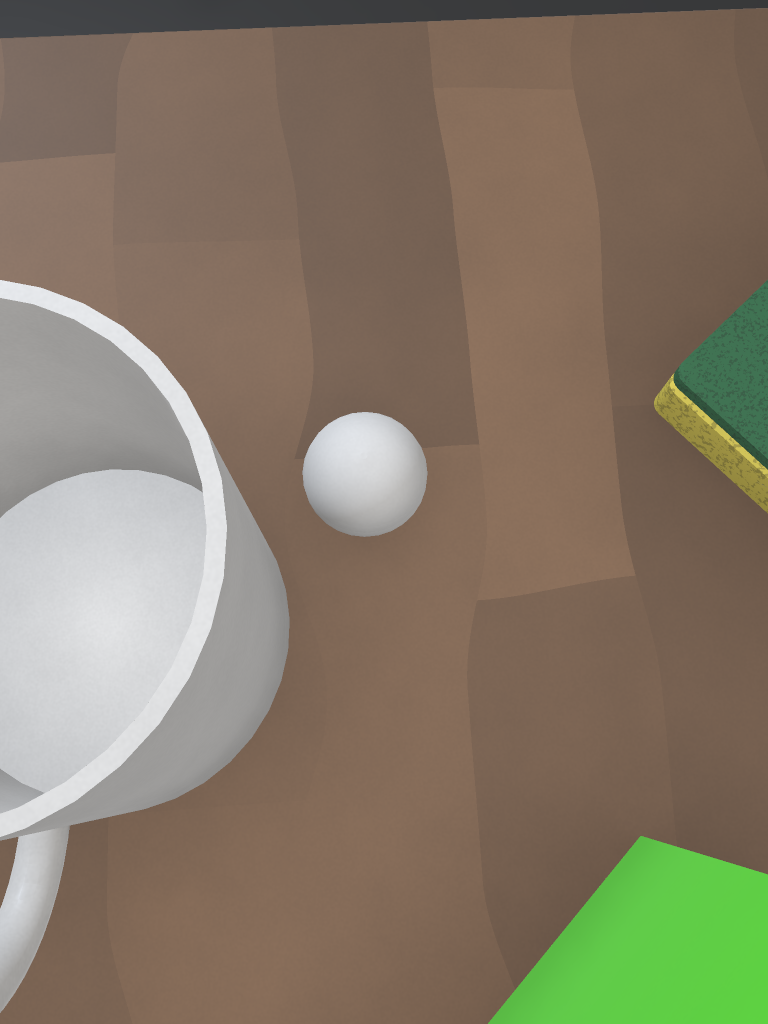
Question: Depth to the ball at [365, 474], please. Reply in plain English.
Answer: It's roughly 9in from the lens.

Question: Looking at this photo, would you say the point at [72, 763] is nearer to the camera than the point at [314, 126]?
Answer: Yes

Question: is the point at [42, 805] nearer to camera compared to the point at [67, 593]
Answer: Yes

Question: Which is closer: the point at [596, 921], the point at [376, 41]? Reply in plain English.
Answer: Pretty sure it's the point at [596, 921].

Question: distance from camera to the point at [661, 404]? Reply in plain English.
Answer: 10in from the camera.

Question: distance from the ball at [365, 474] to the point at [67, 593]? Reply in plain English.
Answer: approx 3in

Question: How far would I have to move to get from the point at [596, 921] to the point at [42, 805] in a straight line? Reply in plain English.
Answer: They're about 5in apart.

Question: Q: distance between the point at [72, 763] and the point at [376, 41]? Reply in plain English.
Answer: 8in or so.

